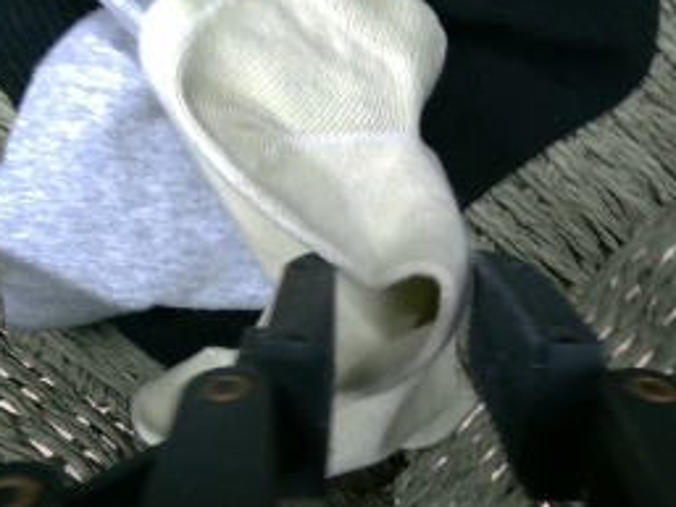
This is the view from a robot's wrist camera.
1. In the actual world, the point at (x=330, y=287) is how far from the point at (x=514, y=30)?
~10.0cm
2. I'd like the distance from the camera to the point at (x=330, y=287).
~8.9cm
3. How far is the point at (x=514, y=30) from me, looking through this camera?
~15.0cm
4. Determine the distance from the point at (x=561, y=9) to the point at (x=385, y=187).
~8.8cm
5. If I'm looking through this camera, how far away is the point at (x=561, y=9)?
~14.9cm
6. What is the depth value of the point at (x=90, y=45)?
~14.3cm
7. Which sits in front relative to the camera, the point at (x=385, y=187) or the point at (x=316, y=447)?
The point at (x=316, y=447)
8. What's the camera depth reading for the point at (x=493, y=353)?
~9.2cm
